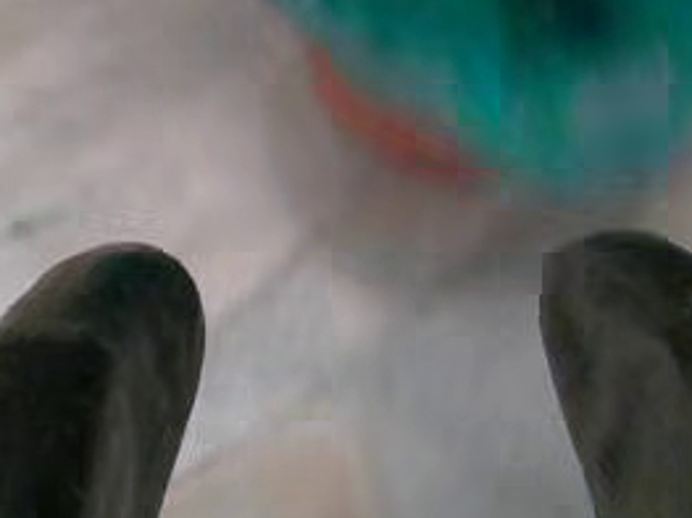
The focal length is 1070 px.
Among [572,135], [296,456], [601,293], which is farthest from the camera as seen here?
[296,456]

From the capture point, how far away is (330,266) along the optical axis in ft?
2.23

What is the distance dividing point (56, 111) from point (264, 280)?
0.588 feet

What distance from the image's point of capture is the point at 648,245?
0.09 metres

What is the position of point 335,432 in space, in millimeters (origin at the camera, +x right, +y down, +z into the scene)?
(-6, 107, 662)

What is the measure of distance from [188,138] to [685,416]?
0.64 metres

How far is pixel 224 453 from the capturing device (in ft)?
2.16

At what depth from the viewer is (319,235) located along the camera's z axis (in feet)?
2.24

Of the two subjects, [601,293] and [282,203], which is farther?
[282,203]

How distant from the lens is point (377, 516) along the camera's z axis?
653 mm

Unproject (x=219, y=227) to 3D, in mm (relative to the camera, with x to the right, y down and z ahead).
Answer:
(-81, -21, 684)

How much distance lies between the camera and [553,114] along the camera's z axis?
0.42 metres

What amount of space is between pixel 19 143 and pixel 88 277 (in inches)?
25.22

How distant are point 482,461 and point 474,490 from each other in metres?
0.02

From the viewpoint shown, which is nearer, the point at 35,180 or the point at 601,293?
the point at 601,293

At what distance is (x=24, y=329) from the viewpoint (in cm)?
7.7

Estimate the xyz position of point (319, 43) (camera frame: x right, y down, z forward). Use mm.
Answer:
(-11, -92, 448)

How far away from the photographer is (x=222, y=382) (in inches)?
26.26

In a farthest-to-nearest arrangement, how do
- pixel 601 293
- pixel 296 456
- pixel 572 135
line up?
1. pixel 296 456
2. pixel 572 135
3. pixel 601 293

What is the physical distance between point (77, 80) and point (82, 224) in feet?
0.33

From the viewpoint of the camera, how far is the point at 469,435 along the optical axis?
0.66 m

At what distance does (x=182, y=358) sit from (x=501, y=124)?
321 mm
